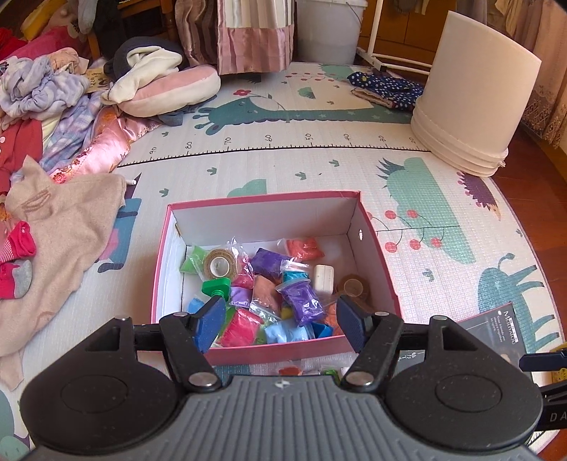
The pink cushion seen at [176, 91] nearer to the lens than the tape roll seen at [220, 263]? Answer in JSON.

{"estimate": false}

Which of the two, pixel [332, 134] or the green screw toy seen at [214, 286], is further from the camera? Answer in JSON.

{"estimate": "pixel [332, 134]"}

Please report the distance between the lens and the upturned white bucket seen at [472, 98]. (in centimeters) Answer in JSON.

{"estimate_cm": 47.0}

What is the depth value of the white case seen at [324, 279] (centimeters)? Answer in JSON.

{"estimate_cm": 35.8}

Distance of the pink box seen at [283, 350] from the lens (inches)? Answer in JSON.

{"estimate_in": 10.6}

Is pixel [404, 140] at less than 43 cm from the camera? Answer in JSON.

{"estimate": false}

